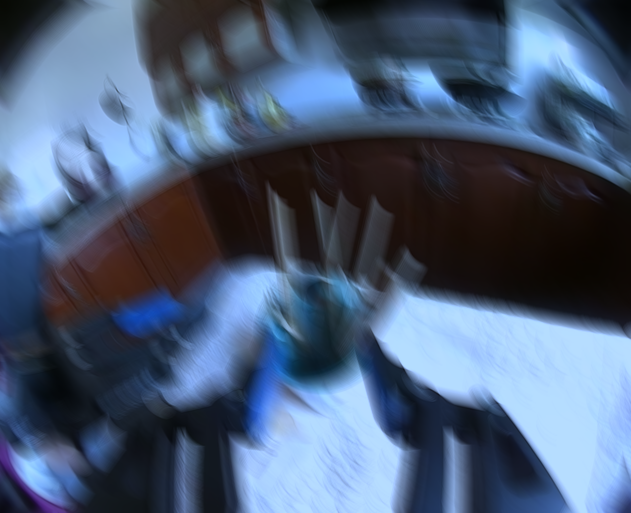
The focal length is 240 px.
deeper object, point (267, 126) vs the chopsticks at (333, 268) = Point (267, 126).
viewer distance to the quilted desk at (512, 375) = 237 mm.
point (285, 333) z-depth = 279 mm.
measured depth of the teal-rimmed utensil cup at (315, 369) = 249 mm.
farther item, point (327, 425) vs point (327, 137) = Point (327, 137).
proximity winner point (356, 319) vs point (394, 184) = Point (356, 319).
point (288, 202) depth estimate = 998 mm.
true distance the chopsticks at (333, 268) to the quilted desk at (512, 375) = 291 mm.
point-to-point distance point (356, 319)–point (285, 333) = 87 mm.
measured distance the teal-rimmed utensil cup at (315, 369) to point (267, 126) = 1279 mm.
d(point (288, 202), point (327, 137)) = 344 mm.
